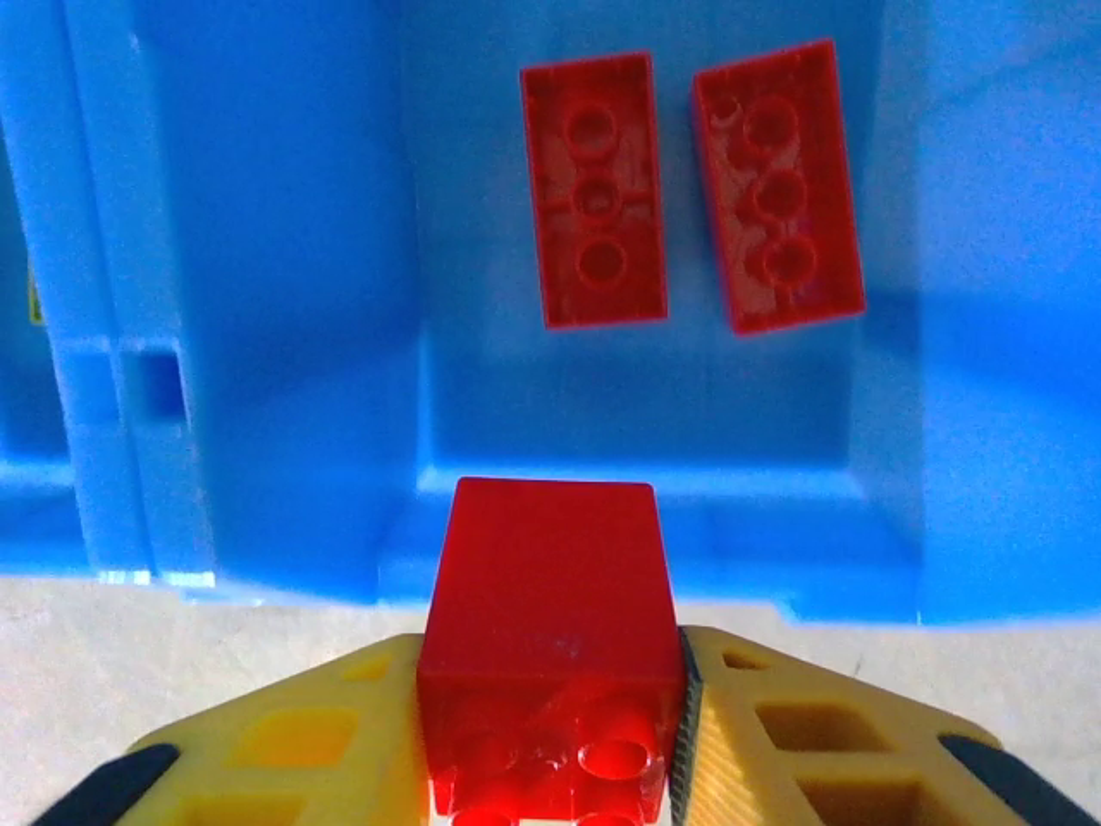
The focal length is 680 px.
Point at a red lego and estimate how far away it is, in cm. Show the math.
Location: (553, 666)
Opposite edges: (422, 650), (680, 653)
Span in pixels = √((680 - 422)² + (653 - 650)²) = 258 px
Real span ≈ 3.1 cm
Distance from the camera = focal length × real span / span in pixels = 680 × 3.1 / 258 = 8.2 cm
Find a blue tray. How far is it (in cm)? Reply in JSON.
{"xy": [272, 193], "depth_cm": 12.0}
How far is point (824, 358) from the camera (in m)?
0.19
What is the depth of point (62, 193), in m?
0.09
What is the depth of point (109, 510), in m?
0.10
